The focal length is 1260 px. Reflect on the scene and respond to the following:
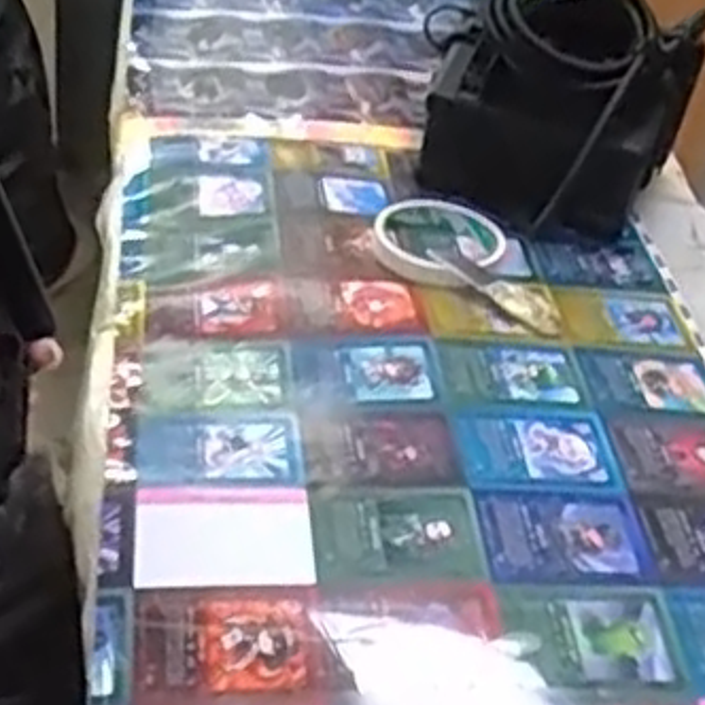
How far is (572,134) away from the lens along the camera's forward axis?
83.8 cm

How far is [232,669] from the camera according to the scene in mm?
589

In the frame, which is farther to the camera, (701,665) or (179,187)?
(179,187)

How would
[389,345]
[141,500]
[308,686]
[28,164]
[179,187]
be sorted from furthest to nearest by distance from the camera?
[28,164] > [179,187] > [389,345] > [141,500] > [308,686]

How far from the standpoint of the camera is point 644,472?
71.9 cm

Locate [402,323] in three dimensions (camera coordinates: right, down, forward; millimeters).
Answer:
(31, -18, 788)

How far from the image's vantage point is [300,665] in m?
0.59

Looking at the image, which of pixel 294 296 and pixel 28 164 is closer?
pixel 294 296

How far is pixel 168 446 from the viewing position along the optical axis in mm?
682

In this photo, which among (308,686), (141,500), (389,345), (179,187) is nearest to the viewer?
(308,686)

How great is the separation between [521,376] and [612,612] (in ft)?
0.57

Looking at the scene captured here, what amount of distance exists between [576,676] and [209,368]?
10.92 inches

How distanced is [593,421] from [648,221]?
24.2 cm

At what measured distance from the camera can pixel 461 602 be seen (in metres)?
0.63

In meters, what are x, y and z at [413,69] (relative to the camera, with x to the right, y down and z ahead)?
(0.051, -0.238, 1.056)

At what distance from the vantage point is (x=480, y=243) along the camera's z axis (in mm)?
864

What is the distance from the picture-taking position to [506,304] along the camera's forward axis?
809mm

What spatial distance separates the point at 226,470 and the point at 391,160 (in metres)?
0.35

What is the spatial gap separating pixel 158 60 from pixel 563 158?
36.8 cm

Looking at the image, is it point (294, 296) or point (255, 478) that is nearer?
point (255, 478)

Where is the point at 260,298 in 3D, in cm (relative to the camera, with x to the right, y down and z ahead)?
(-5.9, -3.4, 79.8)

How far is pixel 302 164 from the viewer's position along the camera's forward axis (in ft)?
3.02

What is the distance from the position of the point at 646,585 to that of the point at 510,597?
0.07 metres
